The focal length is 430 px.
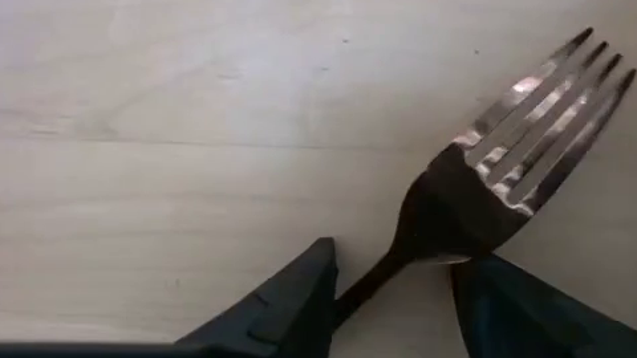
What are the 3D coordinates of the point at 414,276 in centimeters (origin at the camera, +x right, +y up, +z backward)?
(2.4, -2.4, -10.6)

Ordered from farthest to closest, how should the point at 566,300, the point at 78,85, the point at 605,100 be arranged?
the point at 78,85 > the point at 605,100 > the point at 566,300

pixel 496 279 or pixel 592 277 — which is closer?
pixel 496 279

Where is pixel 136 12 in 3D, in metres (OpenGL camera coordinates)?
(-0.044, 0.041, -0.108)

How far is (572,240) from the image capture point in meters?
0.101

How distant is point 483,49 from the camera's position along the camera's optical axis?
98 millimetres

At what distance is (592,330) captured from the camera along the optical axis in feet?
0.194

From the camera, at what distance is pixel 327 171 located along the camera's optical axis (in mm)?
107

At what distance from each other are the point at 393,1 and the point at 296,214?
0.056m

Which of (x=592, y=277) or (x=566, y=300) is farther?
(x=592, y=277)

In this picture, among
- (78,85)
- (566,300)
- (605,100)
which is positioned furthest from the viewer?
(78,85)

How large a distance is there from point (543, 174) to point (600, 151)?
0.027 m

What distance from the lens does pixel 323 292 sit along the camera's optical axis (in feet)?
0.275

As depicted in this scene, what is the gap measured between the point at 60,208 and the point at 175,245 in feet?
0.105

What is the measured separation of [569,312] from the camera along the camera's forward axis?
0.214 ft

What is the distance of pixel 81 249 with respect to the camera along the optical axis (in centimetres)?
11.8

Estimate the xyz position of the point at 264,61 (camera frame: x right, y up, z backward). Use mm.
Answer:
(-13, 28, -106)

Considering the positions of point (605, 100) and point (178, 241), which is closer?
point (605, 100)

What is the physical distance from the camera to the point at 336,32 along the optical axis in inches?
4.04

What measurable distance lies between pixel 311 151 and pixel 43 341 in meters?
0.091

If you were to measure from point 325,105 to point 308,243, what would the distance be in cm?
3.5

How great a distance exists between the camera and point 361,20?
0.333 ft

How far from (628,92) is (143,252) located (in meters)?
0.127
